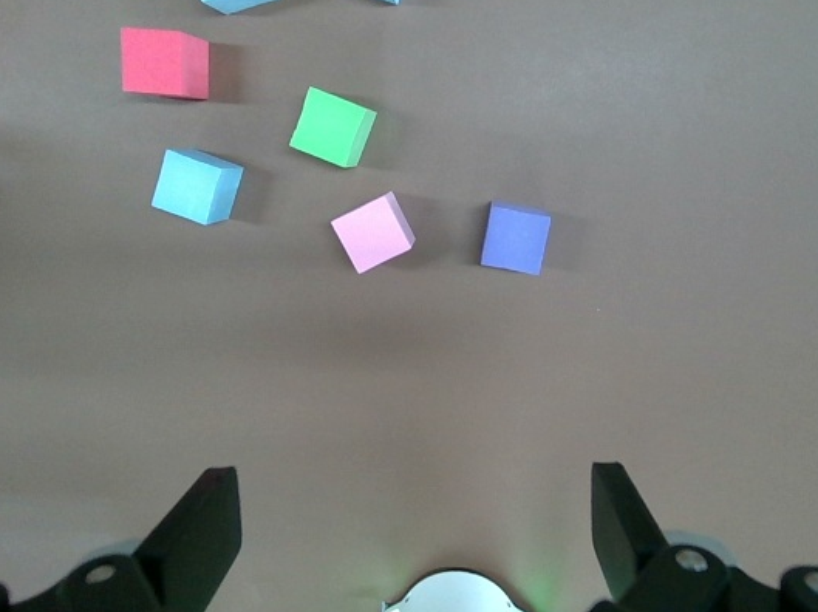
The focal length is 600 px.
Prompt: What offset, measured in the gripper's frame, separates the fingertips from the purple block at pixel x=374, y=232 in millimetres? Roughly is fine. Positive means right and down and forward.
Response: [-65, -34, +441]

